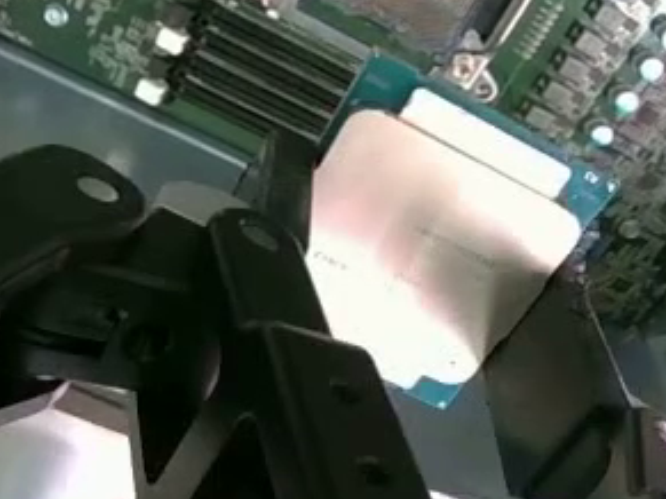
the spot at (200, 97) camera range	33.3 cm.
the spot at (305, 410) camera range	8.0 cm.
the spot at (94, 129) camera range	31.3 cm.
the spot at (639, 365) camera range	32.3 cm.
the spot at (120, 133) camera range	32.0 cm.
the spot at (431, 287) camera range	15.2 cm.
